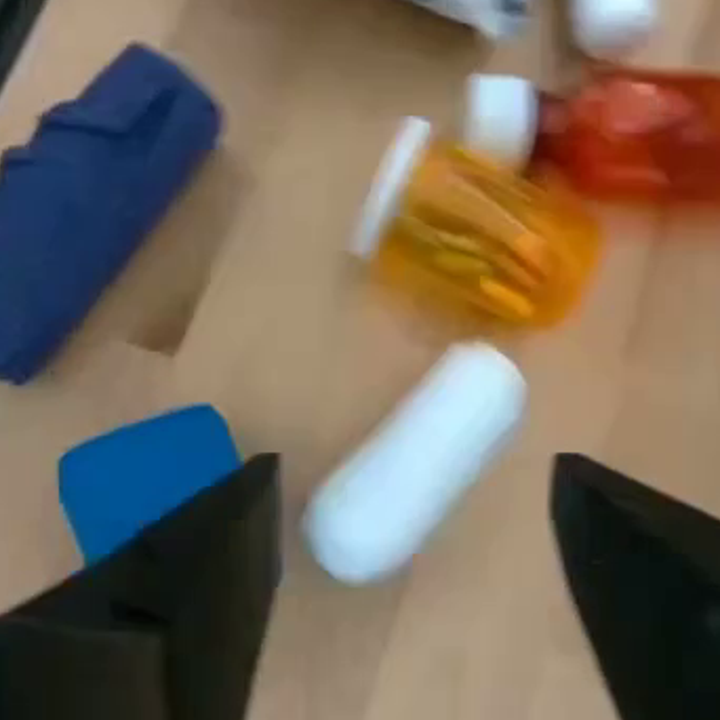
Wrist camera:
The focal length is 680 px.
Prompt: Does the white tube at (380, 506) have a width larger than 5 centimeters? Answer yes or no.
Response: No.

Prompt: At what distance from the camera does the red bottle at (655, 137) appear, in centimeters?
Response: 20.6 centimeters.

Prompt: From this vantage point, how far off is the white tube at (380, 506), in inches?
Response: 7.2 inches.

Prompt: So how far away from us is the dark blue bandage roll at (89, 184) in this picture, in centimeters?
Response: 18.2 centimeters.

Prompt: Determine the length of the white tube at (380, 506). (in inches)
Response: 3.0 inches.

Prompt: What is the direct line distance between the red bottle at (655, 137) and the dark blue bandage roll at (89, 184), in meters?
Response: 0.166 meters.

